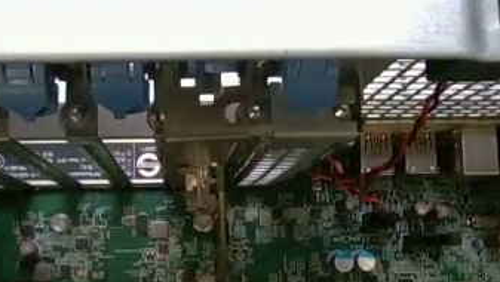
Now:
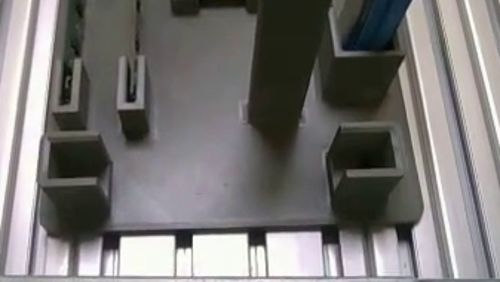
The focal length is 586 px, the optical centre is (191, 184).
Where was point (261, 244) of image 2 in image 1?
hidden
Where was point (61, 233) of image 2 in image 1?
out of view
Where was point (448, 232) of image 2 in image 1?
out of view
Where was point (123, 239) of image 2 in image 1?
hidden
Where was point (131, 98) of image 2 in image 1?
out of view
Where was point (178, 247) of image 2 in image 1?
hidden
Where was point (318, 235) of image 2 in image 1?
hidden
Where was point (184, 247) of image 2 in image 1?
hidden
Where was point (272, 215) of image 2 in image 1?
out of view
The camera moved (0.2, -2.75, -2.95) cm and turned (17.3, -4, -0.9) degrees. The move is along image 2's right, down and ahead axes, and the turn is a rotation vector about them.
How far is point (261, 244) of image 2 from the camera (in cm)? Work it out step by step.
Match in image 1: hidden, so can't triangulate
Estimated depth ≈ 31.7 cm
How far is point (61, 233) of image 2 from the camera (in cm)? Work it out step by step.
Match in image 1: out of view, so can't triangulate
Estimated depth ≈ 31.8 cm
